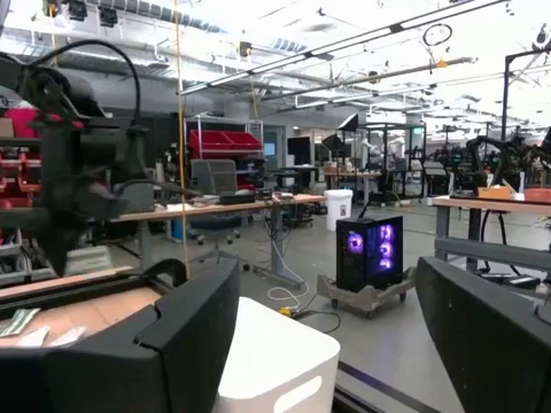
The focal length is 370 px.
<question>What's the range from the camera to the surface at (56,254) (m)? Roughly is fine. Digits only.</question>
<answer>0.5</answer>
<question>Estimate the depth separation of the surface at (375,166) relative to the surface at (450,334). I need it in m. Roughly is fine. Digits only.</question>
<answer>4.8</answer>
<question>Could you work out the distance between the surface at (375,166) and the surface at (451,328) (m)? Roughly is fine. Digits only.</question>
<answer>5.0</answer>
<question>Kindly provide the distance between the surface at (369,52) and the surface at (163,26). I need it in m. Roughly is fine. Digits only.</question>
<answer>2.5</answer>
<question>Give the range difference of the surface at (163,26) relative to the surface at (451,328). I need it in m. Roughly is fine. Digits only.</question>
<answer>4.1</answer>
